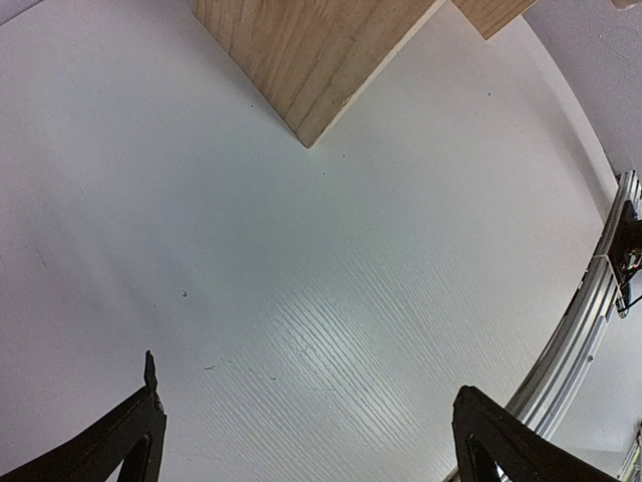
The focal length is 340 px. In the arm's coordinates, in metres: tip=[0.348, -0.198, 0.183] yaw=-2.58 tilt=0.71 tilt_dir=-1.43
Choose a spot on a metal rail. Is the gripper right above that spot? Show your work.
Metal rail: pixel (540, 402)
Going straight down, the gripper lands at: (239, 343)
Error right in the picture: about 0.374 m
Error up in the picture: about -0.115 m
Picture right, in the arm's axes = (cos(yaw), sin(yaw)) = (cos(-2.58), sin(-2.58)) = (-0.846, -0.533)
Picture up, in the arm's axes = (-sin(yaw), cos(yaw)) = (0.533, -0.846)
Move = error right * picture right + error up * picture up = 0.374 * (-0.846, -0.533) + (-0.115) * (0.533, -0.846) = (-0.378, -0.102) m
Goal = tip + move = (0.348, -0.198) + (-0.378, -0.102) = (-0.030, -0.300) m
Length of the move = sqrt((-0.378)^2 + (-0.102)^2) = 0.392 m
Lined up (within 0.02 m)? 0.392 >= 0.02, so no
